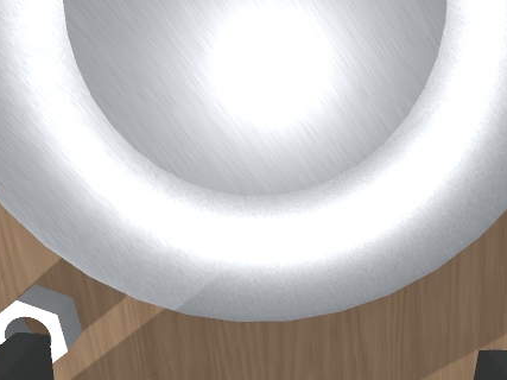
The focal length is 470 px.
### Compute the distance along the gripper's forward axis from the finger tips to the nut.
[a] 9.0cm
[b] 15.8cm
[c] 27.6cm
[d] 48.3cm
a

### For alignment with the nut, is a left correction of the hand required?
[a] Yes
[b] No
a

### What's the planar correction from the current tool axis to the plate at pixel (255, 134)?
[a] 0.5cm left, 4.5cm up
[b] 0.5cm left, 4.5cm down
a

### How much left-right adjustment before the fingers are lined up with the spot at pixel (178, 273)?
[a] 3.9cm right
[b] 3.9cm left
b

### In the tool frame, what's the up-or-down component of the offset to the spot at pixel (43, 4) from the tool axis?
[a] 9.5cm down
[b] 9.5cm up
b

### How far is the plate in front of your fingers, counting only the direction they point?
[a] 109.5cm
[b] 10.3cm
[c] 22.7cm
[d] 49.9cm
b

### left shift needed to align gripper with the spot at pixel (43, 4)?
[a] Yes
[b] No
a

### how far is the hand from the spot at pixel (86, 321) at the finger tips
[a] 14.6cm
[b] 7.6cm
a

